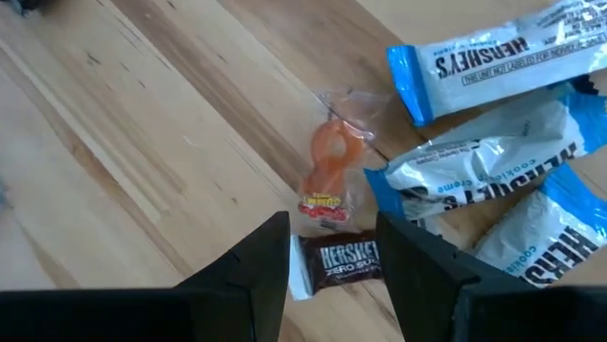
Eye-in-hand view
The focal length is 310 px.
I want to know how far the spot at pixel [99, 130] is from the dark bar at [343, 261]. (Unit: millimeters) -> About 180 mm.
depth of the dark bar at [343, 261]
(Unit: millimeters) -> About 147 mm.
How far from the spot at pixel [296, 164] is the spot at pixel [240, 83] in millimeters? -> About 53 mm.
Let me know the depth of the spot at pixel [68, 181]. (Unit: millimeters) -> About 225 mm.
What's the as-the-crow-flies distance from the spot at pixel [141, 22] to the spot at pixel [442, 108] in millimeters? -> About 174 mm.
